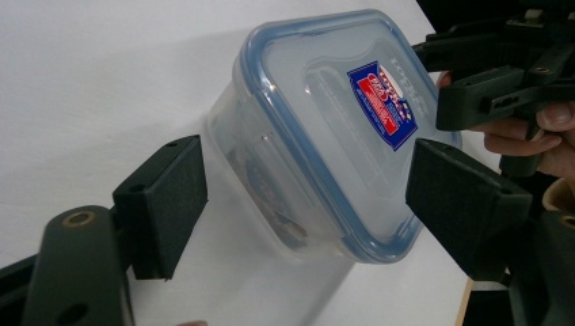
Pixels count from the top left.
Query: Work out whether the spot at (505, 232) or the spot at (64, 174) is the more distant one.
Options: the spot at (64, 174) | the spot at (505, 232)
Result: the spot at (64, 174)
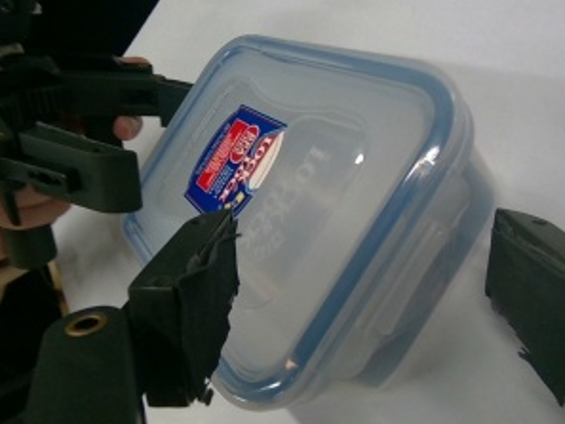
Query: Work out whether the spot at (170, 160) or the spot at (0, 234) is the more distant one.
Options: the spot at (0, 234) | the spot at (170, 160)
Result: the spot at (0, 234)
